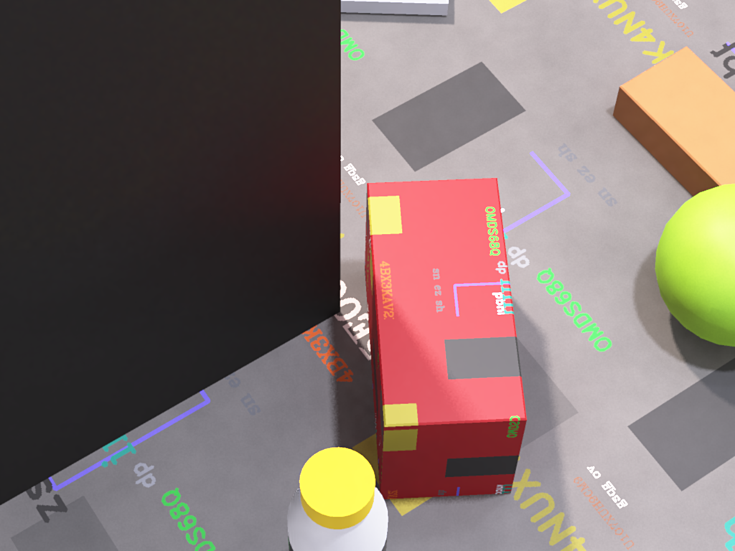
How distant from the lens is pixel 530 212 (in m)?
0.858

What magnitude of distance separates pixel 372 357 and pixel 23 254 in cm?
21.5

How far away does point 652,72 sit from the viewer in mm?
874

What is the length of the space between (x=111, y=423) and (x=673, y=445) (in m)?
0.270

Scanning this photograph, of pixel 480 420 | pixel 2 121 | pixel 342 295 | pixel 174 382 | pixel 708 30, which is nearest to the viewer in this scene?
pixel 2 121

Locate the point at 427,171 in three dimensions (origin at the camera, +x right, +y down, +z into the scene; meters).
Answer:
(0.032, -0.055, 0.871)

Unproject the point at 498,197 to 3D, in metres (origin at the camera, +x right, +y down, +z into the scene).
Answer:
(0.062, -0.037, 0.767)

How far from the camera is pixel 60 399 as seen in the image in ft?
2.381

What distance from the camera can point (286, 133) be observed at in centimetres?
67.0

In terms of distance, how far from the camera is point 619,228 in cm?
85.4

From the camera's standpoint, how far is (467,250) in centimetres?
75.1

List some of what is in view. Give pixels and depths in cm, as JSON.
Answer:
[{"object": "box", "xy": [442, 339], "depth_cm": 72.7}]

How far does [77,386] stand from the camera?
72.6cm

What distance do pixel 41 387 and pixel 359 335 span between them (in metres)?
0.177

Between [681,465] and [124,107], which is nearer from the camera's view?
[124,107]

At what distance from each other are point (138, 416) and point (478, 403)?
0.174 metres

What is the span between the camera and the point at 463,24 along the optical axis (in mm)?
925

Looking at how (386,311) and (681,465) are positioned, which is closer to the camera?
(386,311)
